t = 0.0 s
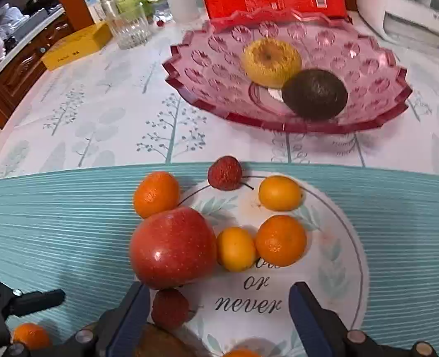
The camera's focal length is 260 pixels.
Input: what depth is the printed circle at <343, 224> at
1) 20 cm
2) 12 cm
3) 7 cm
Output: 1) 20 cm
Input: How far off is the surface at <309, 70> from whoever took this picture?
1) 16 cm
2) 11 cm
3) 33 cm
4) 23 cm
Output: 4) 23 cm
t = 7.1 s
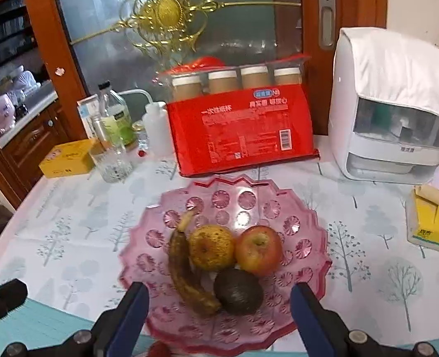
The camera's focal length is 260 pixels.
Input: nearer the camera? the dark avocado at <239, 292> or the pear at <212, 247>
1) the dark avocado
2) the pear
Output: 1) the dark avocado
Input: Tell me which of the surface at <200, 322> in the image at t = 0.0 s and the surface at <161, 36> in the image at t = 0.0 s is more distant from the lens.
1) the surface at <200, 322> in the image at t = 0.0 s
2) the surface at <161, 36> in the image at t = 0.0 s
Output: 2) the surface at <161, 36> in the image at t = 0.0 s
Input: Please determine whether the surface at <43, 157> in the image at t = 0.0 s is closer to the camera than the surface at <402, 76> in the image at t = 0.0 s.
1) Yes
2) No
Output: 2) No
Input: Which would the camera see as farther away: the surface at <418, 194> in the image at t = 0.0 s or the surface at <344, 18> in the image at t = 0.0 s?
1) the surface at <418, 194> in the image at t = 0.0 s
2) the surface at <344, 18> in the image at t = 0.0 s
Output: 2) the surface at <344, 18> in the image at t = 0.0 s
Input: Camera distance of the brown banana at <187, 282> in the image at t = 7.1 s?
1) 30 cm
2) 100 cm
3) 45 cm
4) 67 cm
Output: 1) 30 cm
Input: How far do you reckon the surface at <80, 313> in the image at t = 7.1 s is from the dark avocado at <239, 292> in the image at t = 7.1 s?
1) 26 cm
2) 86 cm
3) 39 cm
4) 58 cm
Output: 1) 26 cm
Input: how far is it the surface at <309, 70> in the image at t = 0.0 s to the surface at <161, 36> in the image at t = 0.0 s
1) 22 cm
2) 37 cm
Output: 2) 37 cm
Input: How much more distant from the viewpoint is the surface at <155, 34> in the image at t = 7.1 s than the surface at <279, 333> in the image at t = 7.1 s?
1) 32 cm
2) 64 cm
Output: 1) 32 cm
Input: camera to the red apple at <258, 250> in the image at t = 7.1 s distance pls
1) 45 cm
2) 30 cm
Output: 2) 30 cm
